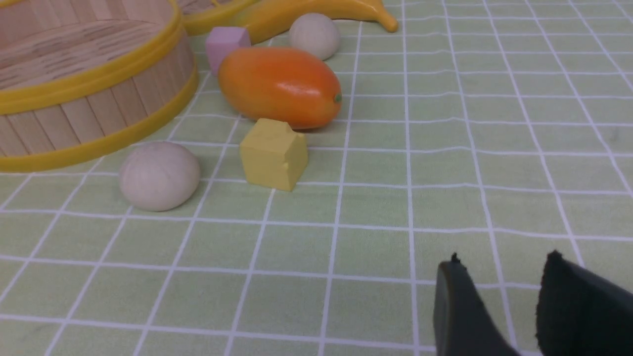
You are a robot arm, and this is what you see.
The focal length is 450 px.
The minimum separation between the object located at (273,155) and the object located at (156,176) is 3.0cm.
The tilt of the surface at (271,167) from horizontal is 89 degrees.
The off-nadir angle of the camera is 48 degrees.
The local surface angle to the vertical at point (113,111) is 0 degrees.
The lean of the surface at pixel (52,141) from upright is 0 degrees.
